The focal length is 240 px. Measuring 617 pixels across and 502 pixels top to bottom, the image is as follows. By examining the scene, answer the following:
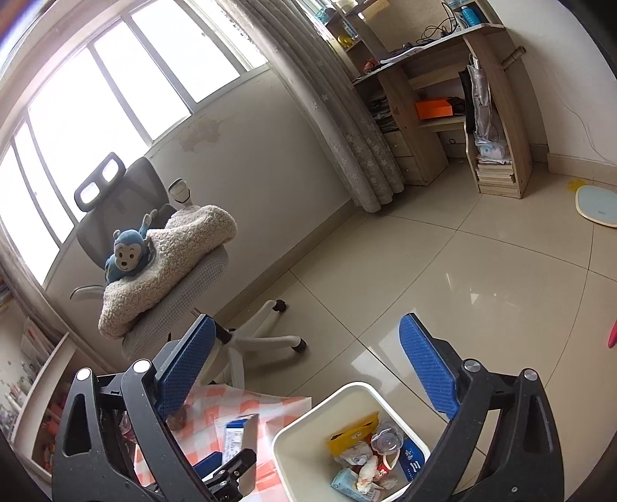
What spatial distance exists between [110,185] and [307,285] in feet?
3.661

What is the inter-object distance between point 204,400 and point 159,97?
1488mm

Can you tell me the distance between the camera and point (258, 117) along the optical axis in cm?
117.5

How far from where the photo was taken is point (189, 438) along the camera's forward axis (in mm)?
422

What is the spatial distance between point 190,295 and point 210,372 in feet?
1.726

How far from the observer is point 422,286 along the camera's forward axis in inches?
30.20

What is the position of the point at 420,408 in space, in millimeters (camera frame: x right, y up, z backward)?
(285, -397, -461)

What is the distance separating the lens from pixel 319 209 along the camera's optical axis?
1.445 meters

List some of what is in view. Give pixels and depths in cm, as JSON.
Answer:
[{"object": "fleece blanket", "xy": [181, 247], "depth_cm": 55.8}, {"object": "bin", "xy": [293, 436], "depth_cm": 34.6}, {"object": "orange-checked tablecloth", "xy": [270, 409], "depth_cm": 44.4}, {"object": "packet", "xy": [239, 433], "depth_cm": 38.6}, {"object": "blue monkey toy", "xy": [127, 255], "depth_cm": 53.2}, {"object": "office chair", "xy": [174, 294], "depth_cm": 55.5}]

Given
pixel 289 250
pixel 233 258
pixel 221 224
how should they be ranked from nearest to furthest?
1. pixel 221 224
2. pixel 233 258
3. pixel 289 250

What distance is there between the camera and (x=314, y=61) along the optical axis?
0.910 meters

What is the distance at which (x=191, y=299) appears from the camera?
0.567 meters

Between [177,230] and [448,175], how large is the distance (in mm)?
1377

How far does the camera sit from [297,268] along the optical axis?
1.400 m

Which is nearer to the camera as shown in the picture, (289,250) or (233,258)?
(233,258)

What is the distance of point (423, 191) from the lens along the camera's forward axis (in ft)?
3.985

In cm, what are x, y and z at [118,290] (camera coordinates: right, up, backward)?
(-54.6, -11.1, -51.4)

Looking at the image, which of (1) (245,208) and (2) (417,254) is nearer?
(2) (417,254)
